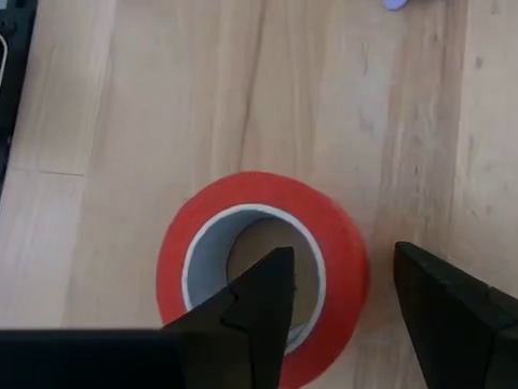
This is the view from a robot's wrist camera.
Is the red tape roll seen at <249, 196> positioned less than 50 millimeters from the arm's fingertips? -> yes
